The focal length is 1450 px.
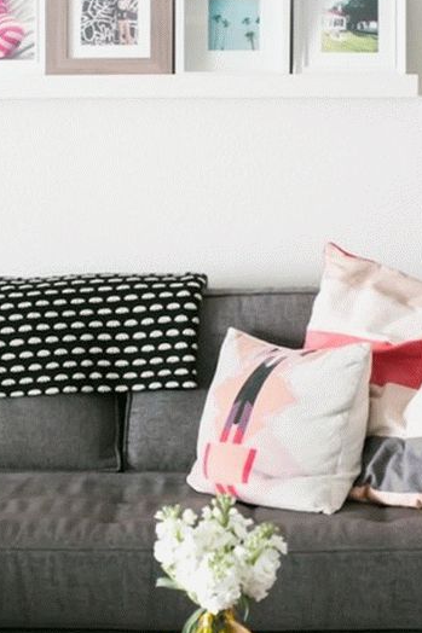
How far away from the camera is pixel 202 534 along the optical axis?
6.08 feet

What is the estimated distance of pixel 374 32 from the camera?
3.37 m

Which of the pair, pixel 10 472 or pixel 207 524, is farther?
pixel 10 472

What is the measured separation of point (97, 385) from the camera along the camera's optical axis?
10.1 ft

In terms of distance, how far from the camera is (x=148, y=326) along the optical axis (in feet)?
10.1

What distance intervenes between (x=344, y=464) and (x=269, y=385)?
8.3 inches

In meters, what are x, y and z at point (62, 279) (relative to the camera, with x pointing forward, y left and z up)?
(3.19, 0.33, 0.08)

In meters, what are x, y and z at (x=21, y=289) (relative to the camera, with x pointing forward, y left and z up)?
(3.15, 0.41, 0.06)

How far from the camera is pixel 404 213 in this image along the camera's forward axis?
11.3 feet

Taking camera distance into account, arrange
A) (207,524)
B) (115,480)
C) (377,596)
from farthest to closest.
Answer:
(115,480) > (377,596) > (207,524)

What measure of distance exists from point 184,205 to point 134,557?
3.85 ft

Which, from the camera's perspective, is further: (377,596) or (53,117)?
(53,117)

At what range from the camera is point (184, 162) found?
3447 millimetres

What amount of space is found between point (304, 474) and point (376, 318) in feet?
1.29

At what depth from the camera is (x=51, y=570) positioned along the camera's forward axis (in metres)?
2.51

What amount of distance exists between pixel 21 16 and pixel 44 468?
1075 millimetres

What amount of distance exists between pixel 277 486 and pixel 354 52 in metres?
1.16

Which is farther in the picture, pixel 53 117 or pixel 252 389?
pixel 53 117

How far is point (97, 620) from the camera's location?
8.20 feet

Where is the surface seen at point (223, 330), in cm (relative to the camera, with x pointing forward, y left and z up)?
(314, -3, -3)

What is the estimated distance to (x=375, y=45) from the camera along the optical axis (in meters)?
3.37

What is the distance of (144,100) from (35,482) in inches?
39.0

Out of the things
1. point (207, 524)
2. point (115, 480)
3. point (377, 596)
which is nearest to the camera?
point (207, 524)
